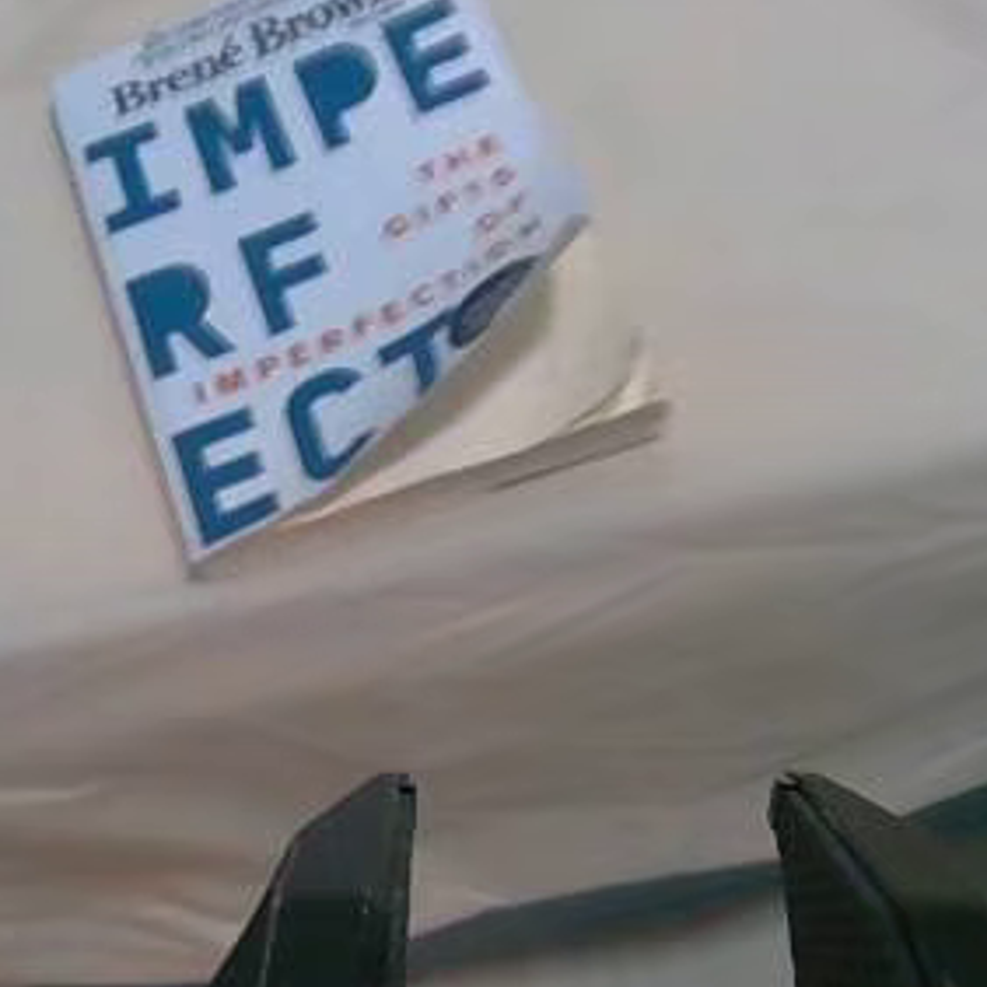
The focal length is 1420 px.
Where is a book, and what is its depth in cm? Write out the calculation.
Position in the image: (334, 204)
Edges: (111, 302), (564, 157)
Apparent size = sqrt((564 - 111)^2 + (302 - 157)^2) = 476 px
Real size ≈ 15.6 cm
Distance = focal length * real size / apparent size = 1420 * 15.6 / 476 = 46.5 cm
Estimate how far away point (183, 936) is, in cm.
52.0
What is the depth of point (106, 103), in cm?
50.2
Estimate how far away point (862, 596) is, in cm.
46.1
